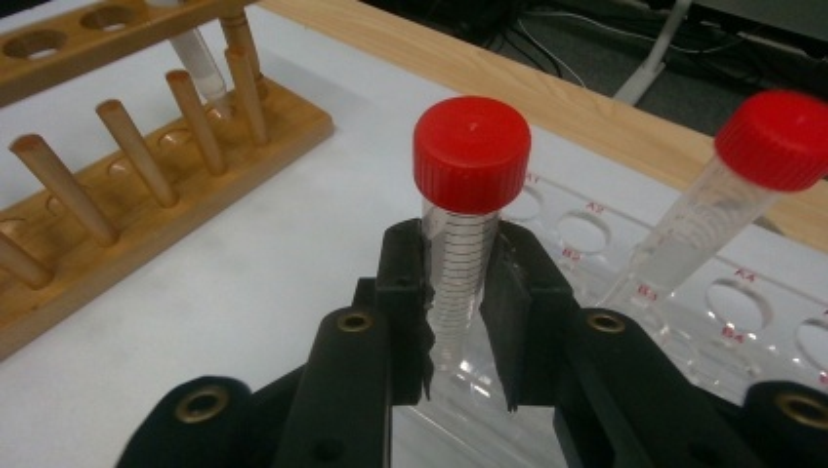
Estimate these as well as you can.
### 30 mm: is the red cap near x=473, y=139 wider than that? (Y/N)
N

### The wooden rack or the red cap near x=473, y=139, which one's closer?
The red cap is closer to the camera.

